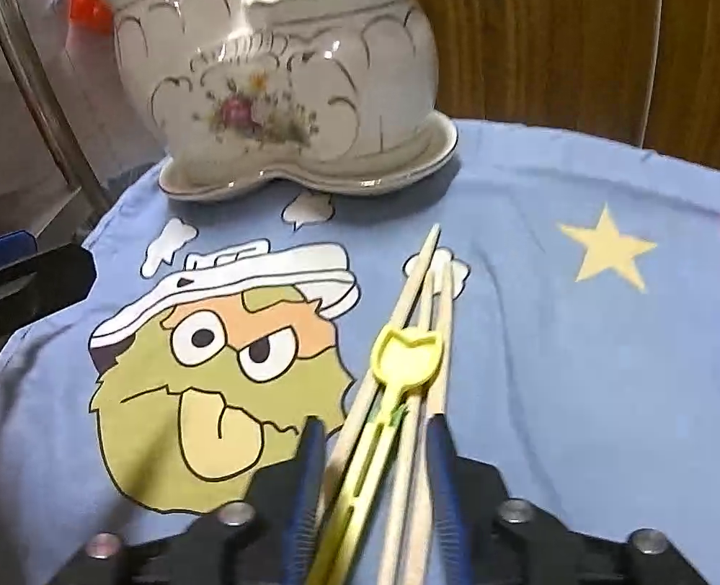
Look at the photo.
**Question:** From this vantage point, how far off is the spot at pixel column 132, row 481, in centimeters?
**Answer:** Looks like 14.4 cm.

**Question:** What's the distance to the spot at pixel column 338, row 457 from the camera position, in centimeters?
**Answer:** I'd estimate 13.8 cm.

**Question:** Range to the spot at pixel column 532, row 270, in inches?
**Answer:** It's roughly 7.2 in from the lens.

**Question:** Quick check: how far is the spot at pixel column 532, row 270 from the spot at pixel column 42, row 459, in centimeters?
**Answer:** ~23.7 cm

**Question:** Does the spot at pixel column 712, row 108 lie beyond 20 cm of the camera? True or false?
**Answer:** True.

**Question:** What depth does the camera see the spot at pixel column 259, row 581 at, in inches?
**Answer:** 2.5 in, roughly.

